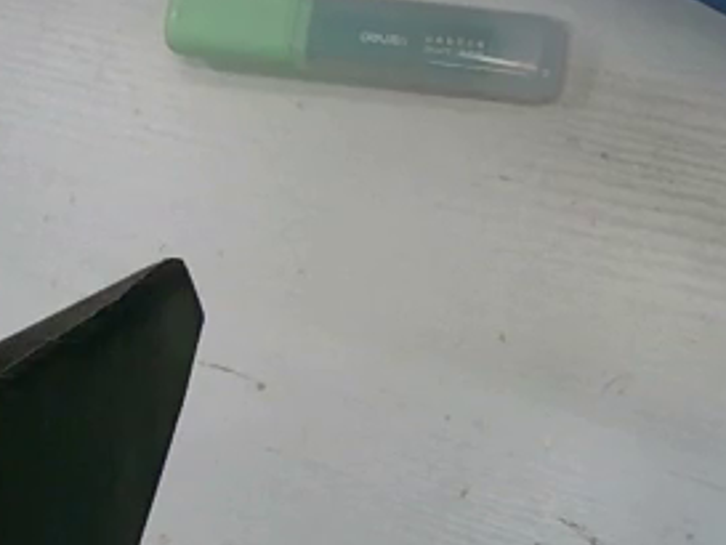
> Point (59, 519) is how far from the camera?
11.5 centimeters
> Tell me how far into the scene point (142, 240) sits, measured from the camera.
32.7 centimeters
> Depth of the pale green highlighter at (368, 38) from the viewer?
29.3 centimeters
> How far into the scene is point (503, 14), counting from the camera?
28.8 centimeters
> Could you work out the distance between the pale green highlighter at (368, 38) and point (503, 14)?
3.9 centimeters
